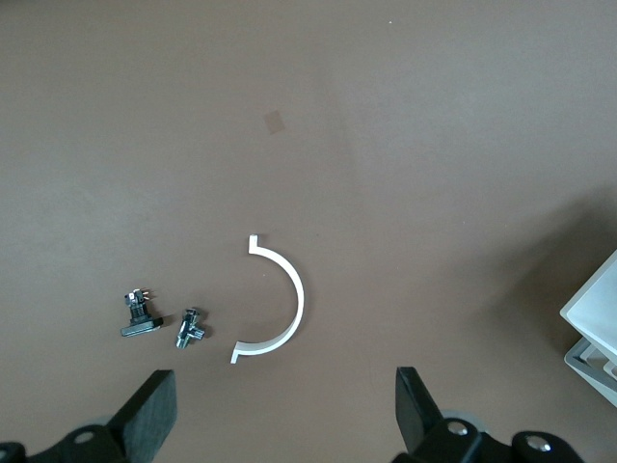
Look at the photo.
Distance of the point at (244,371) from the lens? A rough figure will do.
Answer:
The picture puts the point at (244,371) at a depth of 57cm.
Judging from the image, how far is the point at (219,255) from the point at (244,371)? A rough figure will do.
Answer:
Taking depth into account, the point at (219,255) and the point at (244,371) are 19cm apart.
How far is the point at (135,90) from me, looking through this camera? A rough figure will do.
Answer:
From the look of it, the point at (135,90) is 53cm from the camera.
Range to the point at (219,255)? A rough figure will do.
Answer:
Seen from the camera, the point at (219,255) lies at a depth of 56cm.
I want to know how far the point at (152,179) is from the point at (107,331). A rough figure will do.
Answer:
The Euclidean distance from the point at (152,179) to the point at (107,331) measures 24cm.
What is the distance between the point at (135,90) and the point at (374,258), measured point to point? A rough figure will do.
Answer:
The point at (135,90) and the point at (374,258) sit about 42cm from each other.
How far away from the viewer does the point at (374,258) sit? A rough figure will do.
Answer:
The camera sees the point at (374,258) at a depth of 56cm.
